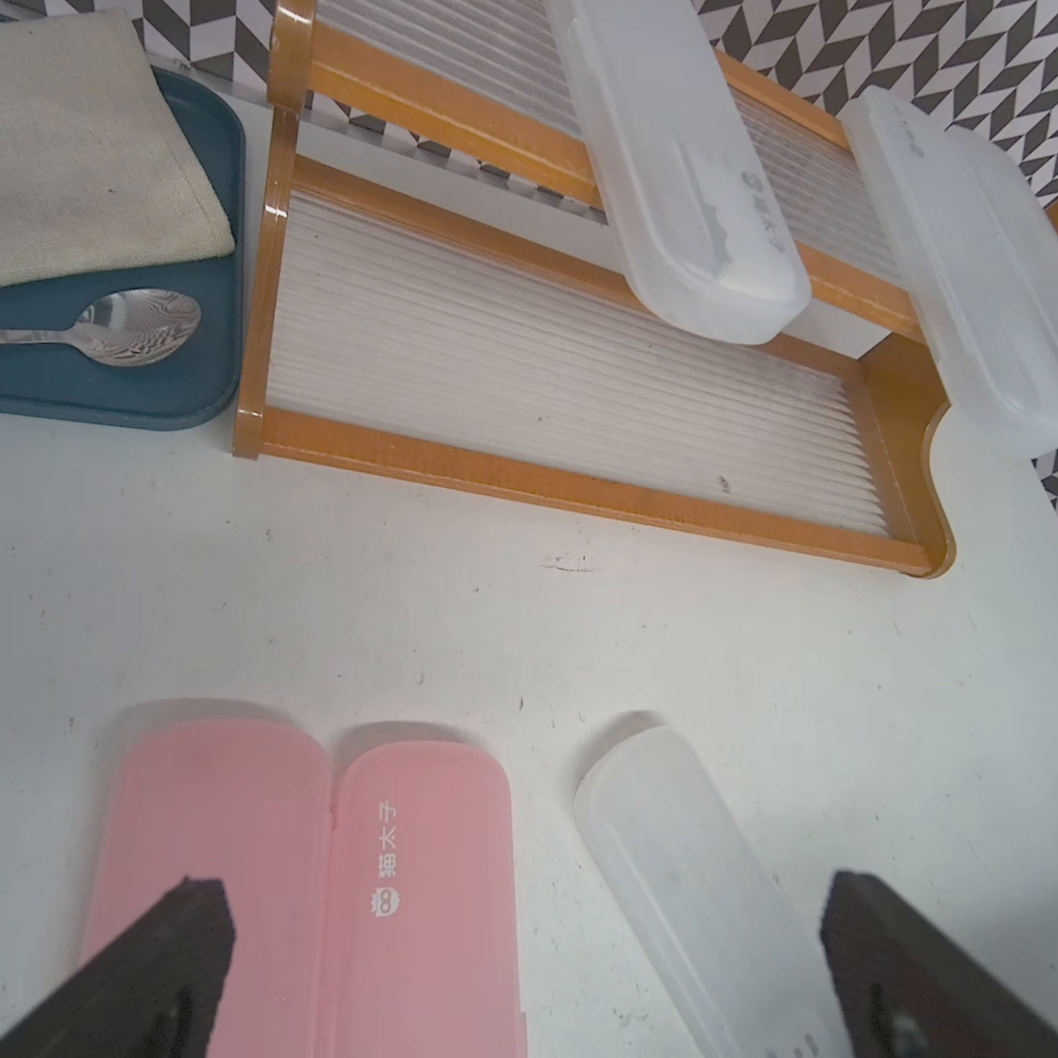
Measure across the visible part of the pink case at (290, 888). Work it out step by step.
Actual size ≈ 15.9 cm
Edges: (95, 888), (514, 888)
Size in the image = 514 - 95 = 419 px
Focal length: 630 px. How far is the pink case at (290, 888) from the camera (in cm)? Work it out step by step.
Distance = focal length · actual size / size in the image = 630 · 15.9 / 419 = 23.9 cm
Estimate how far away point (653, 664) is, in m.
0.357
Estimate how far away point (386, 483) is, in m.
0.331
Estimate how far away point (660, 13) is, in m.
0.266
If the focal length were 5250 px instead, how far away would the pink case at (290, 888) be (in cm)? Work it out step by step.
Distance = focal length · actual size / size in the image = 5250 · 15.9 / 419 = 199.2 cm
